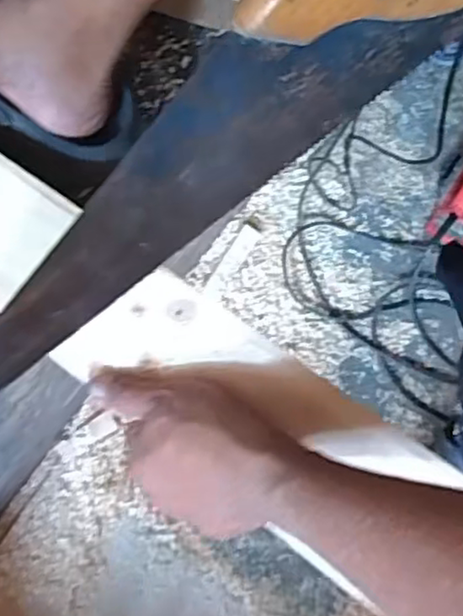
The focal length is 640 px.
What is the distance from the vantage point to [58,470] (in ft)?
3.758

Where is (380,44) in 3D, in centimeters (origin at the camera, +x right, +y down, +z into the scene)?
(6.9, -12.3, 28.6)

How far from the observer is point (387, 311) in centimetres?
128.2

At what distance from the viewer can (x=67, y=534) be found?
1115 mm

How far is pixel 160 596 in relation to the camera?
43.97 inches

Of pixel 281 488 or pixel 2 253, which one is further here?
pixel 2 253

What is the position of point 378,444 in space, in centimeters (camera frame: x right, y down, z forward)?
(8.5, 7.6, 41.8)

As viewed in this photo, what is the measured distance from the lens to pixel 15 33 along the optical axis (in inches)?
15.98

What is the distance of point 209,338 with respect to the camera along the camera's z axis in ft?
1.403

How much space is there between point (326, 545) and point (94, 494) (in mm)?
864

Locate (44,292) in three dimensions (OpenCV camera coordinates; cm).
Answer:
(-10.5, -1.1, 35.8)

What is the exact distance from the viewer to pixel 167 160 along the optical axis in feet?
0.992

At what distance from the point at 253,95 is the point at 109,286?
0.153 metres

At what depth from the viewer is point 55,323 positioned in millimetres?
393

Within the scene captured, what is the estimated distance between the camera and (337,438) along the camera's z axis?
0.420m

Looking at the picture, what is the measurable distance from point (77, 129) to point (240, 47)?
23.3 centimetres

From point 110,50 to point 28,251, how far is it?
15.3 centimetres

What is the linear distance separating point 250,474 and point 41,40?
303 millimetres

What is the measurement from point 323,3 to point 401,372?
107.9 centimetres
